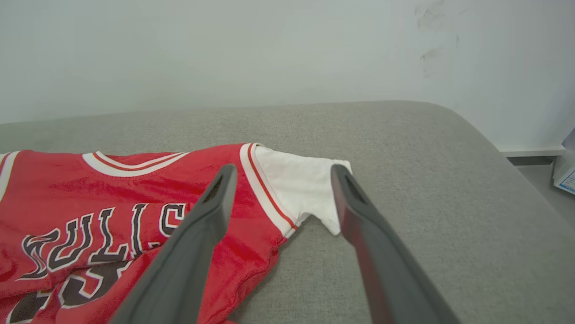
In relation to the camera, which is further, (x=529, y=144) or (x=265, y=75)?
(x=529, y=144)

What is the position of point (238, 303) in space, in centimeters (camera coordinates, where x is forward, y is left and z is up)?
(17.8, 3.7, -10.7)

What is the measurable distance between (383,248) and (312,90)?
57.2 centimetres

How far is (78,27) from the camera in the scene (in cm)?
49.3

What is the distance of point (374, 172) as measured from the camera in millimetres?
288

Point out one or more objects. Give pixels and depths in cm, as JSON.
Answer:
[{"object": "pale wall", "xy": [213, 44], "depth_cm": 52.6}]

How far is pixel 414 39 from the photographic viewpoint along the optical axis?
52.5cm

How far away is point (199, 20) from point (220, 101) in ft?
0.63

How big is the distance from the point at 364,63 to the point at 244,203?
48.1 centimetres

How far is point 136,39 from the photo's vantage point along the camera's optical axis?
1.686ft

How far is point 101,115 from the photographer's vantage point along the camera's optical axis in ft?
1.43

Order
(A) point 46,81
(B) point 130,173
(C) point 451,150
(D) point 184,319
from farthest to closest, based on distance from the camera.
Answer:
(A) point 46,81
(C) point 451,150
(B) point 130,173
(D) point 184,319

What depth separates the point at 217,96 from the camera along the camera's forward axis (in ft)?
2.00

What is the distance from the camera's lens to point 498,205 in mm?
255

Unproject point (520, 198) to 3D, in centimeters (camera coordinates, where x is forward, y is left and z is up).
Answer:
(26.3, -26.3, -4.1)

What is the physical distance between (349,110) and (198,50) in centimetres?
37.5

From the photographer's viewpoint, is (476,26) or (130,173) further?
(476,26)

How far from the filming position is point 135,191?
241 millimetres
